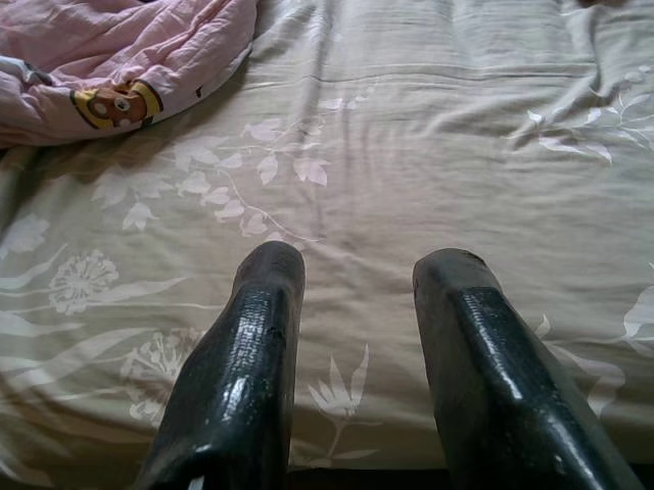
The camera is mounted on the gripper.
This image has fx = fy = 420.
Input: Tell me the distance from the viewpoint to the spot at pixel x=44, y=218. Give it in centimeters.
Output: 38.0 centimeters
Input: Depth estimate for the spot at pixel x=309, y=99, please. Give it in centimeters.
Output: 45.2 centimeters
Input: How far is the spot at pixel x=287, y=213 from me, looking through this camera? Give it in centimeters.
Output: 37.6 centimeters
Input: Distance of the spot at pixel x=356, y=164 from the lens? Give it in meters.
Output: 0.405 meters
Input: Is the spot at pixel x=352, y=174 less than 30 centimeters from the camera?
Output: No
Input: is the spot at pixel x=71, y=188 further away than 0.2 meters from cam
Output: Yes
